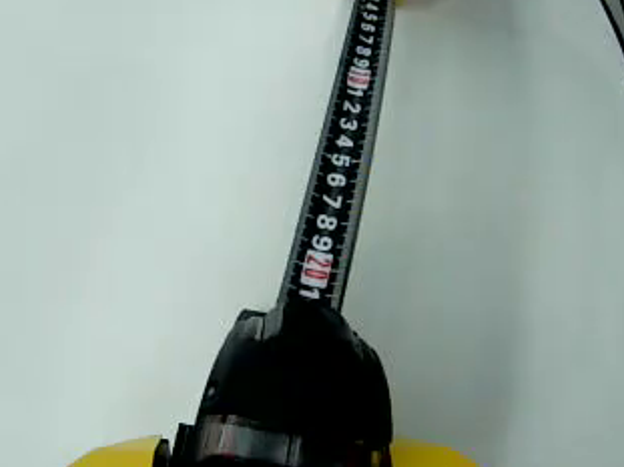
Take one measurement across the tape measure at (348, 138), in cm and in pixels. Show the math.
Actual size ≈ 2.5 cm
Opposite edges: (321, 132), (372, 144)
Size in pixels = √((372 - 321)² + (144 - 132)²) = 52 px
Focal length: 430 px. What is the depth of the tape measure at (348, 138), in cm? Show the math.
Distance = focal length · actual size / size in pixels = 430 · 2.5 / 52 = 20.7 cm
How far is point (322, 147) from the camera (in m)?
0.196
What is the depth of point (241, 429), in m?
0.081
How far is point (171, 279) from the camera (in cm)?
17.1
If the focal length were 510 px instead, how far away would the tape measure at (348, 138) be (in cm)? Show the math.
Distance = focal length · actual size / size in pixels = 510 · 2.5 / 52 = 24.5 cm
